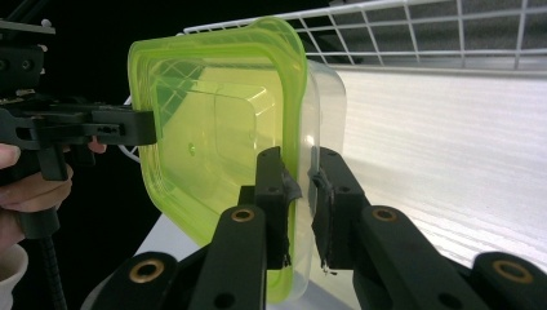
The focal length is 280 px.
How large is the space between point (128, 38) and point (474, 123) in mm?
1134

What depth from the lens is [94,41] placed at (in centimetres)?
94.4

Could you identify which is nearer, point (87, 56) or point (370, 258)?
point (370, 258)

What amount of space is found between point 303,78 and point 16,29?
237 mm

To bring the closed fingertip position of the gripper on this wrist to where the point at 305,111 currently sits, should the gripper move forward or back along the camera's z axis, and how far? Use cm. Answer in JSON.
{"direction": "back", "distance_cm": 2.1}

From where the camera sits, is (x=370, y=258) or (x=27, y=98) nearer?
(x=370, y=258)

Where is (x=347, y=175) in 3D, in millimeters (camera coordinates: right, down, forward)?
(22, 6, 84)

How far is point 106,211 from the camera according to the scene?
112.4cm

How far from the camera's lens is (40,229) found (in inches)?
9.45

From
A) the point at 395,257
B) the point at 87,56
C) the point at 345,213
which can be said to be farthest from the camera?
the point at 87,56

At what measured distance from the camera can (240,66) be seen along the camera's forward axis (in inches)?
6.44

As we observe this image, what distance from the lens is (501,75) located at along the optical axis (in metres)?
0.161

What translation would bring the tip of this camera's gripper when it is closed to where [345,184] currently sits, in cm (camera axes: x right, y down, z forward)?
(1.1, 0.2, -3.4)

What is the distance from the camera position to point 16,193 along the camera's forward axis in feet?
0.701

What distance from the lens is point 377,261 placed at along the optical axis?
2.29 inches

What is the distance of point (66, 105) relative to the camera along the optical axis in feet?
0.690

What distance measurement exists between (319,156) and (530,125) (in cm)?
12.8

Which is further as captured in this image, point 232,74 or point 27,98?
point 27,98

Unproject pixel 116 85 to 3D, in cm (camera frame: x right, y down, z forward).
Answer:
(-57.6, -25.3, 102.8)

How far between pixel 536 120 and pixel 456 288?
5.88 inches

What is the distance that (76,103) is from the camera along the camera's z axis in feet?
0.737

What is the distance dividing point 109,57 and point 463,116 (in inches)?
44.09

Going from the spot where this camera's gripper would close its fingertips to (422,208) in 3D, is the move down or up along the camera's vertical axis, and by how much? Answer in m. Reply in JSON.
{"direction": "down", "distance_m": 0.025}

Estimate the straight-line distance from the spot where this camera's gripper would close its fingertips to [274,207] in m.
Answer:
0.040

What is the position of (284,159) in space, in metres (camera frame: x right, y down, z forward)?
(0.004, 0.002, 0.098)

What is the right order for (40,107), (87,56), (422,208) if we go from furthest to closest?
(87,56)
(40,107)
(422,208)

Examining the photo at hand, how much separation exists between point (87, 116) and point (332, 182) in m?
0.184
